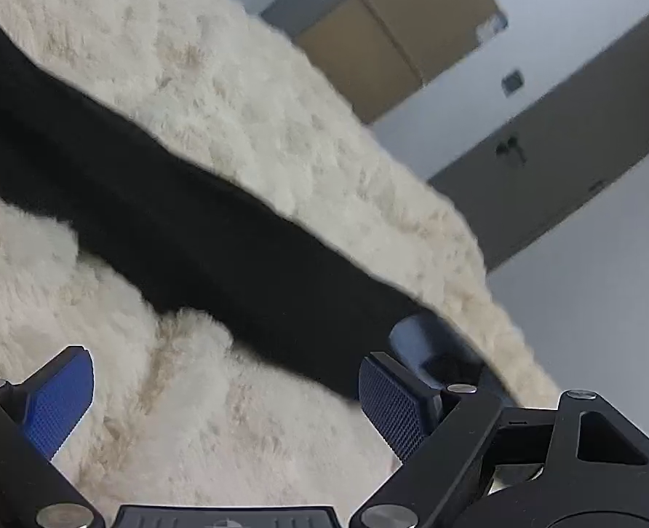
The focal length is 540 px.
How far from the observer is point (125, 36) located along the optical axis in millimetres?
392

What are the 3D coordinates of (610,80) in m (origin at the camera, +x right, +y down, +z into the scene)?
(1.379, -0.817, 2.222)

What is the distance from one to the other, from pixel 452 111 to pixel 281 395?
6.817 feet

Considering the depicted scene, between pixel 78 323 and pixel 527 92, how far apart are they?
235.0 centimetres

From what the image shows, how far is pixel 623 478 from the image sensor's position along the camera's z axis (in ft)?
0.236

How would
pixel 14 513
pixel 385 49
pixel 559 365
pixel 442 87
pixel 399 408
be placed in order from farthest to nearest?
pixel 559 365 → pixel 442 87 → pixel 385 49 → pixel 399 408 → pixel 14 513

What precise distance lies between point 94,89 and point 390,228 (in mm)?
619

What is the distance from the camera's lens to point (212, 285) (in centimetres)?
28.8

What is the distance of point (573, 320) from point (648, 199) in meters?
0.766

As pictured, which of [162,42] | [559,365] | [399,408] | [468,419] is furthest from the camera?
[559,365]

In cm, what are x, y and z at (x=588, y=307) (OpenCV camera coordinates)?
(131.7, 22.5, 248.7)

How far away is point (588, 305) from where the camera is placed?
249.1cm

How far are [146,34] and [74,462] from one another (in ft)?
1.242

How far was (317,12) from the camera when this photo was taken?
143.6 centimetres

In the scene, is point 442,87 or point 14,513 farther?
point 442,87

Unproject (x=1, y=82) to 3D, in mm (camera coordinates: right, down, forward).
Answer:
(-142, -81, 204)

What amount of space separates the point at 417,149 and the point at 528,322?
3.518 ft

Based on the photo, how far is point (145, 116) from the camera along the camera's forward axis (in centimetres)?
35.6

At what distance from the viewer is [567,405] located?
0.098m

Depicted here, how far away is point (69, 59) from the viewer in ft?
0.989

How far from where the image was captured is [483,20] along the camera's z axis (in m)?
1.467

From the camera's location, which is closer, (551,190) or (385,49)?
(385,49)

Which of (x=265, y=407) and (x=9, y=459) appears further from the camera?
(x=265, y=407)
